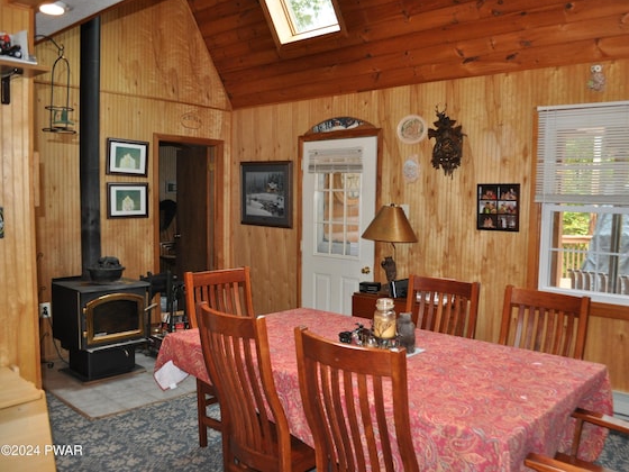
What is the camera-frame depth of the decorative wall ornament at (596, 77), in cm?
345.9
